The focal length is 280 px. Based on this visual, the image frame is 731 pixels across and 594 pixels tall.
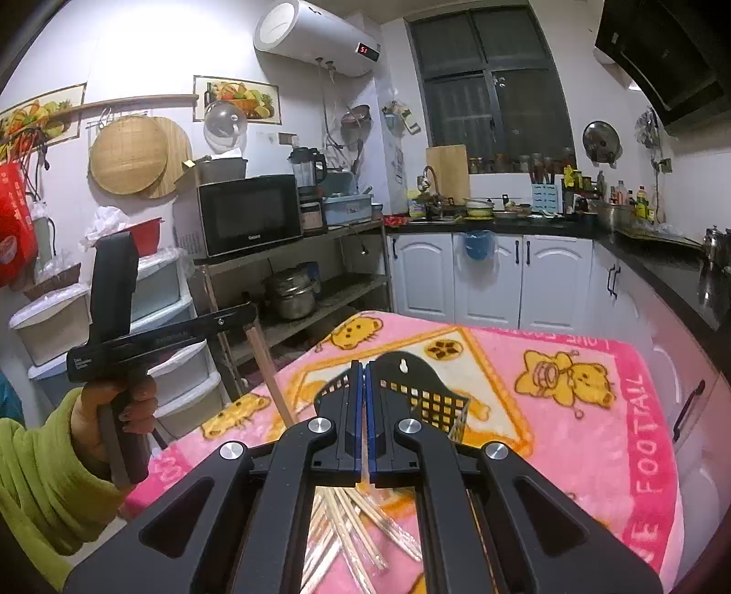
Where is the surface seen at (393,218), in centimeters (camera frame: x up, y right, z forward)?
(50.8, 18.9, 168.1)

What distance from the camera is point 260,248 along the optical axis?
1.000 meters

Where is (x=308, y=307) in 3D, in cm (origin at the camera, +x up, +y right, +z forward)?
(-3.0, -24.5, 126.3)

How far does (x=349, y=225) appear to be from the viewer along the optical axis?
153.7 cm

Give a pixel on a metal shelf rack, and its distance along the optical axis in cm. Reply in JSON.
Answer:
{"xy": [344, 294], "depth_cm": 152.0}

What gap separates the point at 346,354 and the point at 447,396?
37.7 cm

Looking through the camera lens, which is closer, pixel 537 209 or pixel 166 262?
pixel 166 262

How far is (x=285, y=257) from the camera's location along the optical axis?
1567mm

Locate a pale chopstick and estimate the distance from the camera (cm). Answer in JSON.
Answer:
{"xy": [340, 527], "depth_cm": 24.4}

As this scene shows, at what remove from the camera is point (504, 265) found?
1388 millimetres

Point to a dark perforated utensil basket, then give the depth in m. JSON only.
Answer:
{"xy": [430, 393], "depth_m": 0.311}

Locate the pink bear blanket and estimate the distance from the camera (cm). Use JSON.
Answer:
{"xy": [571, 439], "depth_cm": 29.0}

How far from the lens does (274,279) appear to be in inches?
48.37

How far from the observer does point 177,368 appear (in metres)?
0.793

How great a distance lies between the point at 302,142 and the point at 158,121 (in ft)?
3.071

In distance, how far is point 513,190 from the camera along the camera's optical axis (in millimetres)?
1642

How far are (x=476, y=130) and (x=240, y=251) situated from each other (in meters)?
1.951

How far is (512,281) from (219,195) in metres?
1.458

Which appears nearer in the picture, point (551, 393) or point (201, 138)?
point (551, 393)

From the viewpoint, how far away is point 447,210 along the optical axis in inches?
75.10

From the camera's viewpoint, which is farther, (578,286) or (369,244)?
(369,244)
